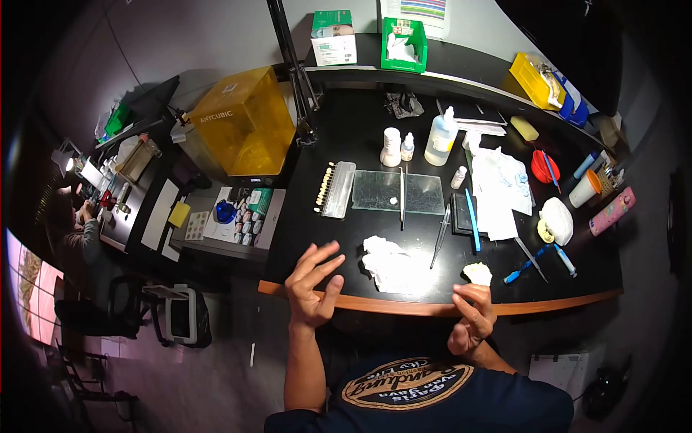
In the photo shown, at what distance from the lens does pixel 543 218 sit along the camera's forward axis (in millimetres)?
391

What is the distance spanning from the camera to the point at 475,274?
356mm

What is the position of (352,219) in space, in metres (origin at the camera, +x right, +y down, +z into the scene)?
(0.011, -0.010, 0.449)

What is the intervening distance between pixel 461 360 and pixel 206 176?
1.026m

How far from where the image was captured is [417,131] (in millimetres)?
565

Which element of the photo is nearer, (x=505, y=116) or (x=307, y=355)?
(x=307, y=355)

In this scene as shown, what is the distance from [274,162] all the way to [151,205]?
1.747ft

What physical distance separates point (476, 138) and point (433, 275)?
1.250ft

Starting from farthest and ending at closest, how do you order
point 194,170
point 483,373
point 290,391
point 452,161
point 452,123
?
point 194,170 > point 452,161 > point 452,123 > point 290,391 > point 483,373

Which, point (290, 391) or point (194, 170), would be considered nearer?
point (290, 391)

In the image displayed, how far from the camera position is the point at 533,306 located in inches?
12.25

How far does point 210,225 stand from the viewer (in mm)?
687

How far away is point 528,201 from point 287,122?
0.777 m

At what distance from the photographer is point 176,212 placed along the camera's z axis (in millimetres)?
721

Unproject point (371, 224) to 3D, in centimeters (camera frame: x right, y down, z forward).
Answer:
(5.0, 0.2, 44.1)

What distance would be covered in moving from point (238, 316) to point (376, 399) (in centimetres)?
110.6

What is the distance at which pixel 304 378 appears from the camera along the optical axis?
0.326 metres

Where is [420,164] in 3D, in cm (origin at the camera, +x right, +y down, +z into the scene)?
(18.5, -15.1, 52.3)

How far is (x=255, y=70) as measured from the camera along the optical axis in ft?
1.638

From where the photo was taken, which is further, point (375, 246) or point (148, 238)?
point (148, 238)

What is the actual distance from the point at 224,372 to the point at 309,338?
3.415ft

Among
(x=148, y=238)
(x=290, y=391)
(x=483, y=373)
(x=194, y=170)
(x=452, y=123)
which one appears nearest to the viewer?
(x=483, y=373)

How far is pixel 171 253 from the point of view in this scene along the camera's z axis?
715 millimetres
